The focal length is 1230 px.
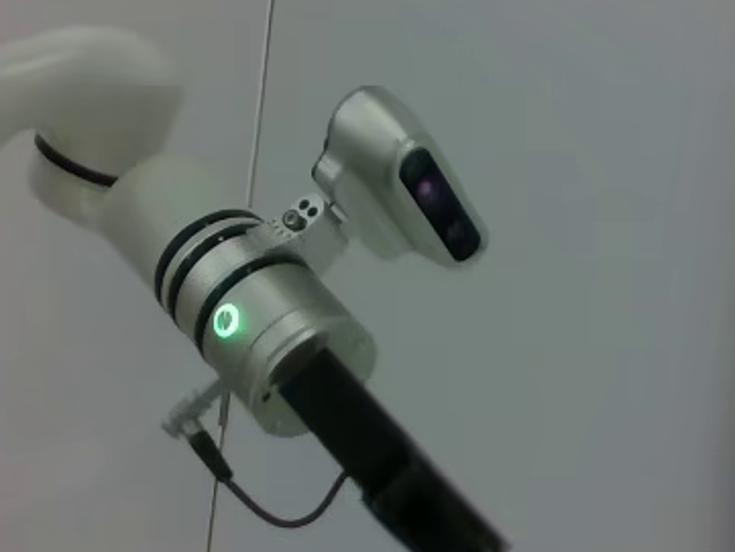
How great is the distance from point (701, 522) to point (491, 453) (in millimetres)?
170

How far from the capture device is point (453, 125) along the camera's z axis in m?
0.81

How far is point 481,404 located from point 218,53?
0.934 ft

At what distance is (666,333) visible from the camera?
0.86 m

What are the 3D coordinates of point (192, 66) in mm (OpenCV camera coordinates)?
(-107, -128, 764)

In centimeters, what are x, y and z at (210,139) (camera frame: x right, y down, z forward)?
(-9.7, -8.4, 76.9)

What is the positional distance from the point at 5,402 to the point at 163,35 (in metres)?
0.24

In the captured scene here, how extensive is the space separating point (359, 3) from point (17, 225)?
0.25 m

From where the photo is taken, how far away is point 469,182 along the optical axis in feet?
2.67

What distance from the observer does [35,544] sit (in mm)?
760

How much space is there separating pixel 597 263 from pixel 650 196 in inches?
2.36

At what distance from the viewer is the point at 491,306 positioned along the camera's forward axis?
0.82 meters

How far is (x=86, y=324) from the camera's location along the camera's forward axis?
0.76 meters

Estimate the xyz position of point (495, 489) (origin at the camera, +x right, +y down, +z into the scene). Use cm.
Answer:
(8.7, 14.6, 83.1)

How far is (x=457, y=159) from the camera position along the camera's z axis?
0.81 m

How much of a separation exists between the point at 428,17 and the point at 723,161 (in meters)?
0.23

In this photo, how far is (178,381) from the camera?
0.77 meters

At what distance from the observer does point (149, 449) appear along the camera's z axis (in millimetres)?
773
